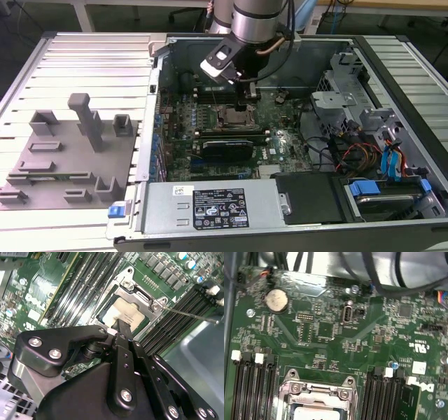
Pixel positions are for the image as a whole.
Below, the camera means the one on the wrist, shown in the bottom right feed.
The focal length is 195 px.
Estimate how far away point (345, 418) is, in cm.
18.8
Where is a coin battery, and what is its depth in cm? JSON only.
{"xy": [276, 300], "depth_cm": 17.7}
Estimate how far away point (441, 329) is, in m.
0.18
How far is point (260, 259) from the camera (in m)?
0.20
